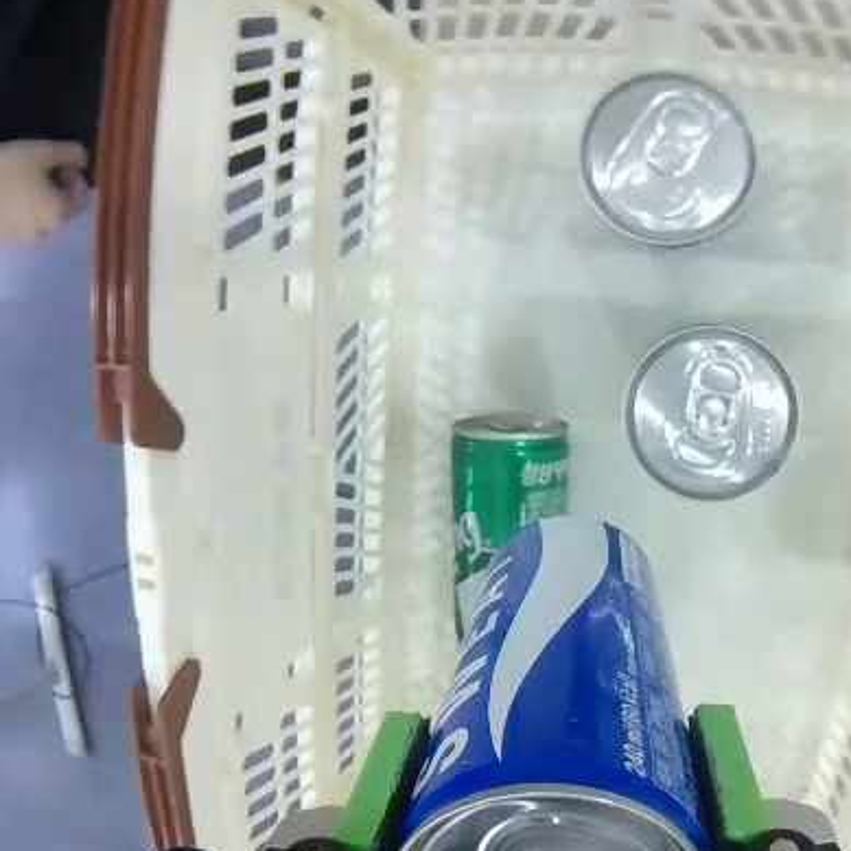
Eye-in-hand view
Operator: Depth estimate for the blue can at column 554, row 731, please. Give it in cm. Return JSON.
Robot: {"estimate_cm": 11}
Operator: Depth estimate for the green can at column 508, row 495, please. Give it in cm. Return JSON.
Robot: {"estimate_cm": 32}
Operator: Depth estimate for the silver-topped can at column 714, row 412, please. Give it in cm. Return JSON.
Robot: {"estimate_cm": 22}
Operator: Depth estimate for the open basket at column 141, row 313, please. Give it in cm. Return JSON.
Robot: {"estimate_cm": 18}
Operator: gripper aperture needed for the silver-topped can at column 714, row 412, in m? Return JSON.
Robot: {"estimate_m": 0.05}
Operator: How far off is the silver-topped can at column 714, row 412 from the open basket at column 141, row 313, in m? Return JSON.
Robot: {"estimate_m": 0.16}
